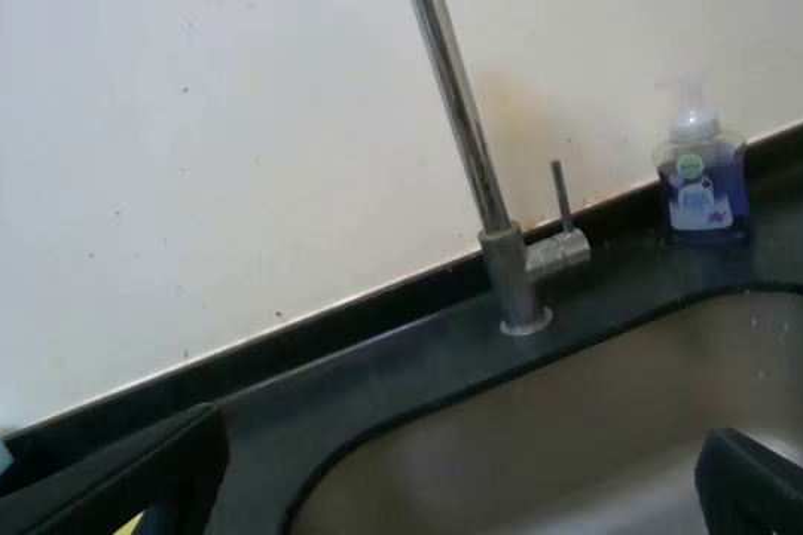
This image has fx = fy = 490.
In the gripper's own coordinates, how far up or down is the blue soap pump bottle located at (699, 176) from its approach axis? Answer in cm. The gripper should go 6.2 cm down.
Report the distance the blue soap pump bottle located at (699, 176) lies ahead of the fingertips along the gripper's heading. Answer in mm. 384 mm in the pointing direction.
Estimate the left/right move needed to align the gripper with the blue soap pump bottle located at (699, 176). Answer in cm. Looks like 21.9 cm to the right.
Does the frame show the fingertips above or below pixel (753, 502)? The fingertips appear above pixel (753, 502) in the frame.
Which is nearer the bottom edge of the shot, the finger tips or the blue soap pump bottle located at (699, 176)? The finger tips are nearer the bottom of the shot than the blue soap pump bottle located at (699, 176).
